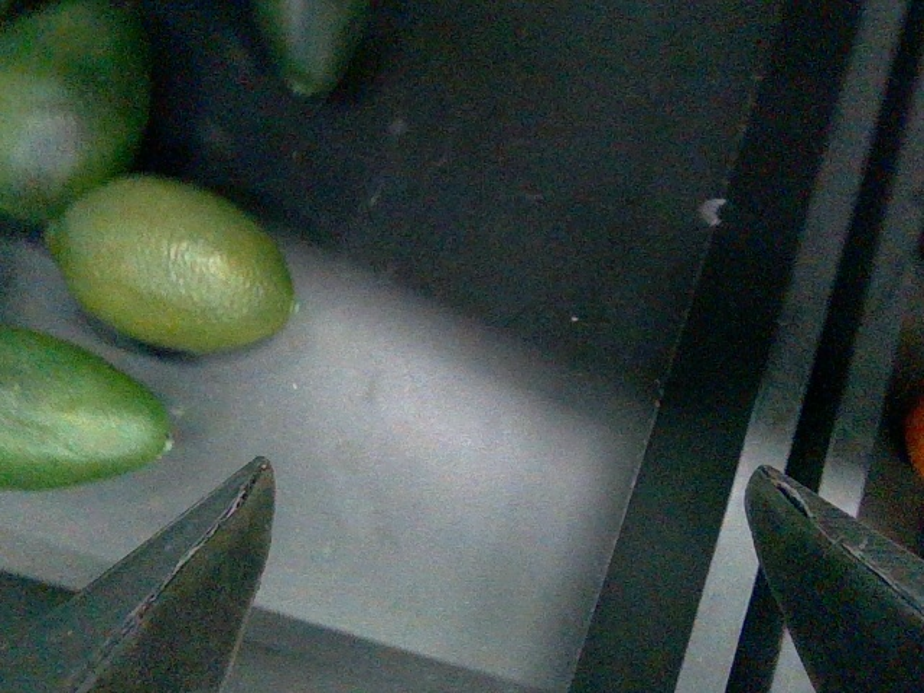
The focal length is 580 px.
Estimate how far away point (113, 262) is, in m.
0.194
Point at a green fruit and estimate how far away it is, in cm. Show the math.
Location: (78, 422)
Edge pixels: (85, 350), (85, 481)
Size in the image = 481 - 350 = 131 px
Actual size ~ 4.4 cm
Distance from the camera = focal length * actual size / size in the image = 580 * 4.4 / 131 = 19.5 cm
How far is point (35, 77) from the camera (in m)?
0.199
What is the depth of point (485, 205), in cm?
28.6
